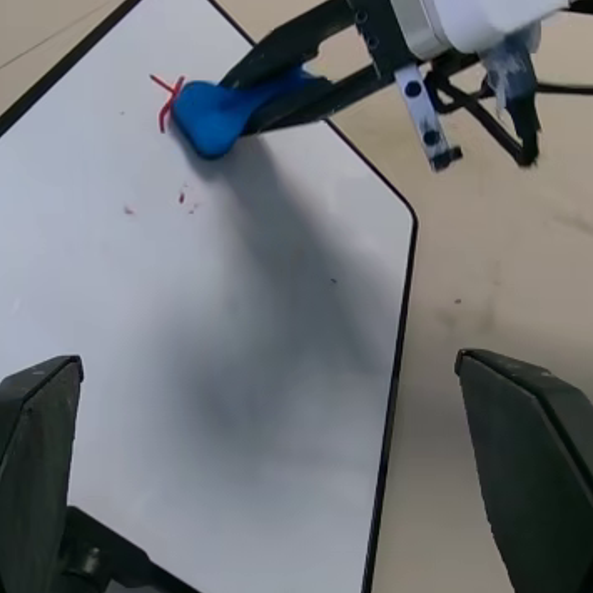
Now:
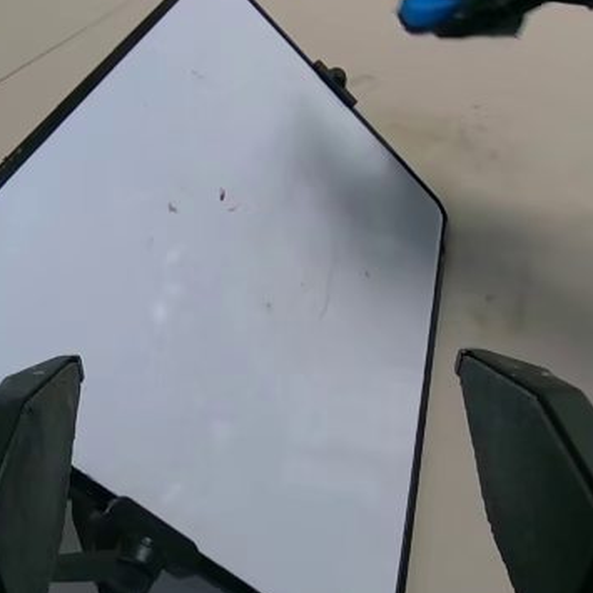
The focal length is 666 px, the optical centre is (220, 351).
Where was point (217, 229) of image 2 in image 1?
[177, 234]
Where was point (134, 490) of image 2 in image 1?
[85, 499]
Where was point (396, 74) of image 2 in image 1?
hidden
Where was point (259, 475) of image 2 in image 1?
[218, 483]
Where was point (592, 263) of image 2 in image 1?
[559, 265]
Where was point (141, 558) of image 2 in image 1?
[88, 570]
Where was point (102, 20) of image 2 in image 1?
[72, 25]
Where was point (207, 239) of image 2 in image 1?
[166, 244]
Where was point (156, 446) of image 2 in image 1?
[109, 456]
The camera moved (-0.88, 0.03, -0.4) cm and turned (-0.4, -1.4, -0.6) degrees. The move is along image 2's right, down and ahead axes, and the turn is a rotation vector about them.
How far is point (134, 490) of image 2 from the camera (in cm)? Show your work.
Match in image 1: (85, 499)
Lens distortion: small
Without the rotation = (85, 499) rotated by (0.4, 1.4, 0.6) degrees = (101, 492)
Disparity in x = 101 - 134 = -33 px
Pixels from centre = 101 - 220 = -119 px
Depth = (focal length * move right - pixels from centre * move ahead) / disparity = (666 * (-0.88) - (-119) * (-0.4)) / (-33) = (-586.08 - 47.6) / (-33) = -633.68 / (-33) = 19.2 cm
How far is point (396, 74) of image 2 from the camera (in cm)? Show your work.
Match in image 1: hidden, so can't triangulate
Estimated depth ≈ 52.6 cm
